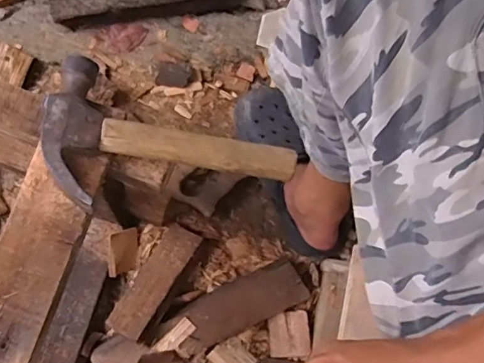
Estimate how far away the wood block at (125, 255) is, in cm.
74.4
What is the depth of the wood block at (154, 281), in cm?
72.5
